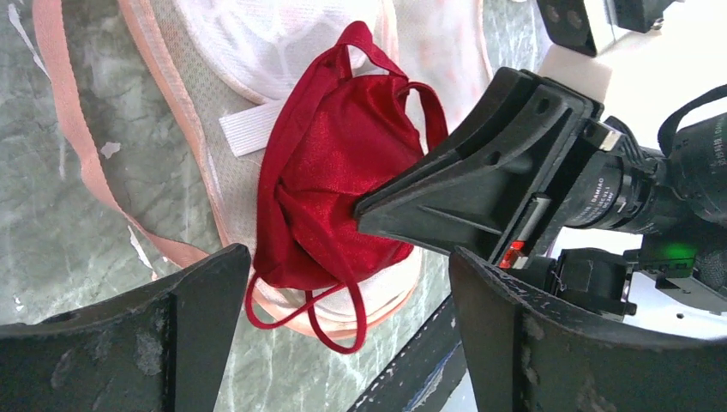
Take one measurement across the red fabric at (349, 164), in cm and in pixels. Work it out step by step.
Actual span: about 16.9 cm
Edges: (305, 311), (384, 53)
Span in the image = sqrt((384 - 305)^2 + (311 - 53)^2) = 270 px
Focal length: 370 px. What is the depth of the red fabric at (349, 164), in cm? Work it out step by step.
Distance = focal length * actual span / span in the image = 370 * 16.9 / 270 = 23.2 cm
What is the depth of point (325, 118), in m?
0.208
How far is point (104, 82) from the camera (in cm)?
16.8
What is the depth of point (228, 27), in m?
0.199
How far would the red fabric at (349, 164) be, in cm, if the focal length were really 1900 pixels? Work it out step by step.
Distance = focal length * actual span / span in the image = 1900 * 16.9 / 270 = 118.9 cm
